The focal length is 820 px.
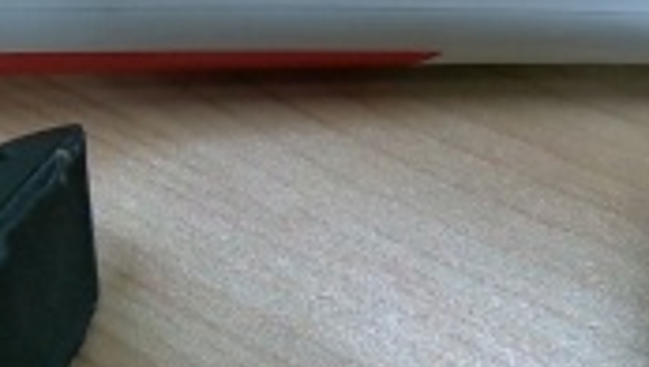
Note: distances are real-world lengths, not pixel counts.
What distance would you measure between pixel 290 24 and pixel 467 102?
30mm

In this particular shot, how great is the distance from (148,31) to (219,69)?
1.9 centimetres

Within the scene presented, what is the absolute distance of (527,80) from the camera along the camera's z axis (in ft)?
0.39

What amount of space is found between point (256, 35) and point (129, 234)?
1.24 inches

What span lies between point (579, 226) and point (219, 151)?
1.98 inches

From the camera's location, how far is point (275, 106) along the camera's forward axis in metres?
0.12

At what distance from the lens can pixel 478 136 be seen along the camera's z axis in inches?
4.53

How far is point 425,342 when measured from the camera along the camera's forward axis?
10.3 cm

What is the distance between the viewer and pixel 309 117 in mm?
117

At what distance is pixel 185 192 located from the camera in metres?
0.11

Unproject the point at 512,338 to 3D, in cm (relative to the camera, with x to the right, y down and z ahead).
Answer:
(2.4, 1.9, 10.3)

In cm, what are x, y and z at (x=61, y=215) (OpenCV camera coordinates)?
(-2.6, 0.3, 8.1)

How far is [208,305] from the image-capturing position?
106 mm

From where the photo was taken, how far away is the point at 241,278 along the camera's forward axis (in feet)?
0.35

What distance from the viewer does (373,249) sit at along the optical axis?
4.27 inches

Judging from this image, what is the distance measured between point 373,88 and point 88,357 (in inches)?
2.09

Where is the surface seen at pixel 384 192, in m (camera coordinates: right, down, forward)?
(0.008, 0.001, 0.112)
